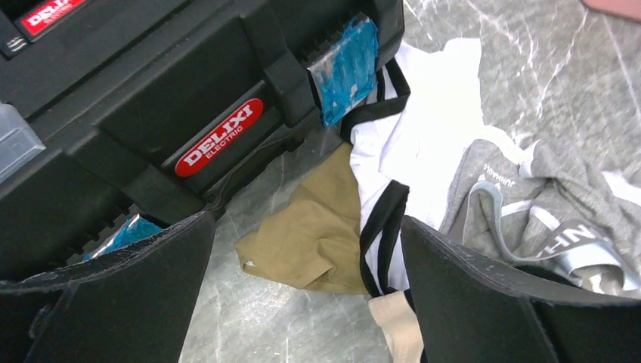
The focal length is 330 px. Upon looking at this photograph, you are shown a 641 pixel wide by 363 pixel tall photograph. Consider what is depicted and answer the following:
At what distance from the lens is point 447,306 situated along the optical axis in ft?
0.312

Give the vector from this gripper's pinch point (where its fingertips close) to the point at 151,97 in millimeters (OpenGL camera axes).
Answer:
(-85, 64, -26)

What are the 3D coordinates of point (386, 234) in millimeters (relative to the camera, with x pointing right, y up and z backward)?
(66, -50, -323)

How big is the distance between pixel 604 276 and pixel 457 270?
35.0 centimetres

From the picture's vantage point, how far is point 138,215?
21.2 cm

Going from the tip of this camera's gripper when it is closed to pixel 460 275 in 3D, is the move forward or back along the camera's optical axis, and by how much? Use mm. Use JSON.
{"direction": "back", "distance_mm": 64}

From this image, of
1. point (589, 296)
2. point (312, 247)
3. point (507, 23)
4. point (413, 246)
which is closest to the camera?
point (589, 296)

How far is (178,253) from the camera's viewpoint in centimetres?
11.2

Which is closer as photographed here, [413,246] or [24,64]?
[413,246]

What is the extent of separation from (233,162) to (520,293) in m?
0.224

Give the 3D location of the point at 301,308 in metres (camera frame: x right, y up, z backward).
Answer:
(-0.018, -0.127, -0.332)

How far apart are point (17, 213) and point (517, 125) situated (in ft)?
1.465

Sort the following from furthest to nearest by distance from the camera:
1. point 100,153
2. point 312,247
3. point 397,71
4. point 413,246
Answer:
point 397,71, point 312,247, point 100,153, point 413,246

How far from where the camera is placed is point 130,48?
17.5cm

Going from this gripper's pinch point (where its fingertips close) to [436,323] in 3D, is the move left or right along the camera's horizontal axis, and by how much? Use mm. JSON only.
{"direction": "right", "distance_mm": 43}

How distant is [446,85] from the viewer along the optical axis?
39.6 centimetres

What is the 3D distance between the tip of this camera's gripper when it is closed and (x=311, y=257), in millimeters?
183

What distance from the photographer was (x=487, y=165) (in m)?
0.345

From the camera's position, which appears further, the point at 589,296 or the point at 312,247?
the point at 312,247

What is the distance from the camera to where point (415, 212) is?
352 millimetres

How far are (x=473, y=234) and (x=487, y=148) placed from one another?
89 millimetres

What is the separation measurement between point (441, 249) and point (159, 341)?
0.299 ft

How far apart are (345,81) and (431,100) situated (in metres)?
0.164

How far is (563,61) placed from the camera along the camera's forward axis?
39.7cm

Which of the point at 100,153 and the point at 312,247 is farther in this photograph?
the point at 312,247

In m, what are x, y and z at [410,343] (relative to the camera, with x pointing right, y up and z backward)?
(0.086, -0.153, -0.310)

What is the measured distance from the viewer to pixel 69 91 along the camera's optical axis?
16.8 cm
